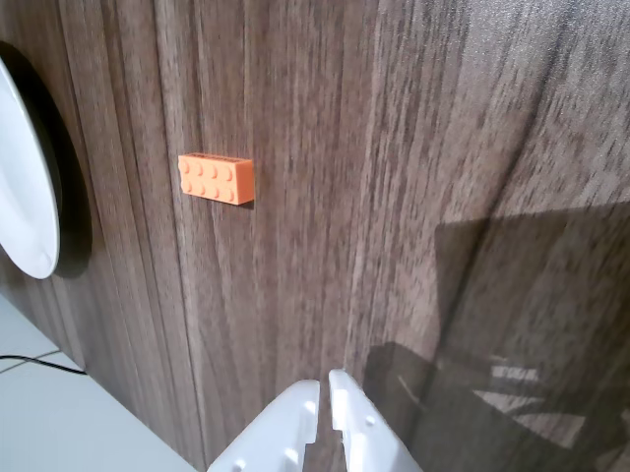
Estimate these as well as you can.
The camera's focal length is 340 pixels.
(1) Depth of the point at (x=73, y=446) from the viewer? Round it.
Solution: 32 cm
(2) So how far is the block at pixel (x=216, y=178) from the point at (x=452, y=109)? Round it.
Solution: 9 cm
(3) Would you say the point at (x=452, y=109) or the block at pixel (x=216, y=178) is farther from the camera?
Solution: The block at pixel (x=216, y=178)
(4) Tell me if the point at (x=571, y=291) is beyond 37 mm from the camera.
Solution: Yes
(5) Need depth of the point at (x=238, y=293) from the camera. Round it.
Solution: 18 cm
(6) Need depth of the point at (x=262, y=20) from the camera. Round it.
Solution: 12 cm
